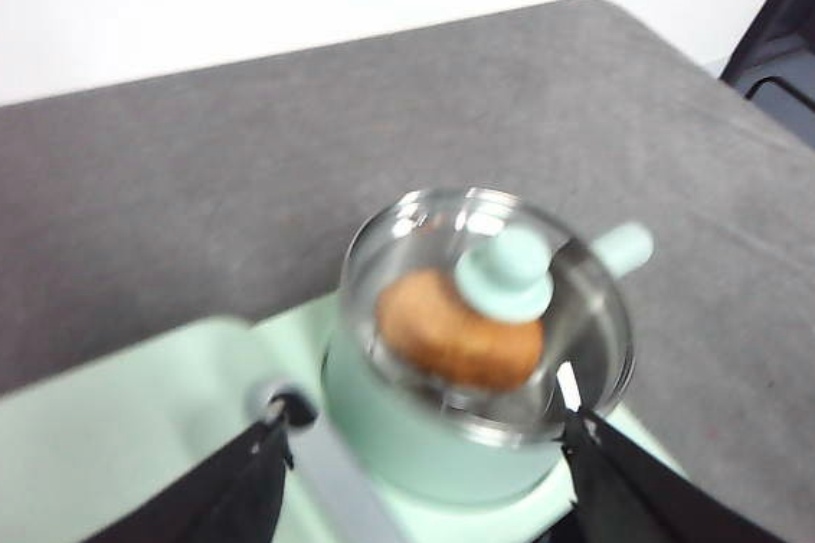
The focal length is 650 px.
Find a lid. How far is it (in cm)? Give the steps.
Location: (519, 265)
Endpoints: (357, 233), (619, 393)
Size in the image = √((619 − 357)² + (393 − 233)²) = 307 px
Real size ≈ 15.4 cm
Depth = focal length × real size ÷ size in the image = 650 × 15.4 ÷ 307 = 32.6 cm
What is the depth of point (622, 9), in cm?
94.3
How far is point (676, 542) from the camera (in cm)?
7.8
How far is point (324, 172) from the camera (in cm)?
57.6
